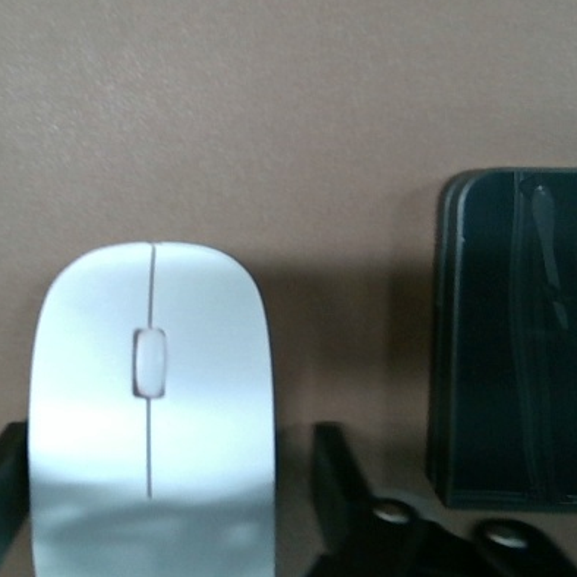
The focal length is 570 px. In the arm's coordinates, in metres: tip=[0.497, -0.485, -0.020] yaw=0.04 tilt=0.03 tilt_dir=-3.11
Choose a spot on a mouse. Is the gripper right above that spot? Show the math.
Mouse: at (150, 401)
Spot straight below the gripper: (173, 446)
Offset right in the picture ≈ -0.002 m
Offset up in the picture ≈ 0.025 m
Picture right, in the arm's axes = (cos(yaw), sin(yaw)) = (cos(0.04), sin(0.04)) = (0.999, 0.040)
Picture up, in the arm's axes = (-sin(yaw), cos(yaw)) = (-0.040, 0.999)
Move = offset right * picture right + offset up * picture up = -0.002 * (0.999, 0.040) + 0.025 * (-0.040, 0.999) = (-0.003, 0.025) m
Goal = tip + move = (0.497, -0.485) + (-0.003, 0.025) = (0.494, -0.460) m
Distance to move = sqrt((-0.003)^2 + 0.025^2) = 0.025 m
Lined up (within 0.02 m)? 0.025 >= 0.02, so no
